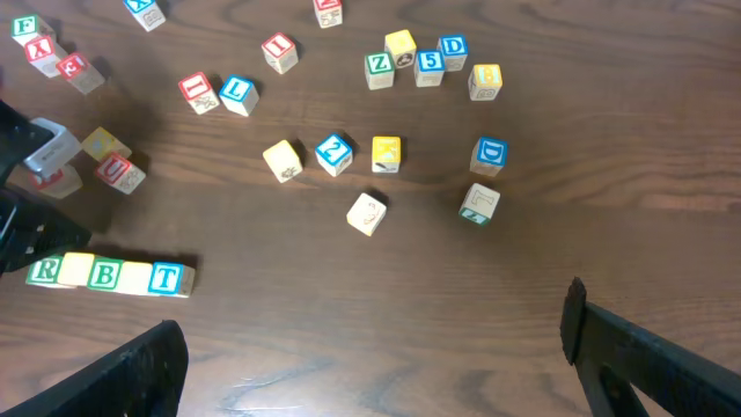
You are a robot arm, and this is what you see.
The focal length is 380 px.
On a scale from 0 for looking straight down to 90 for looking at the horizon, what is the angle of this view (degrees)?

17 deg

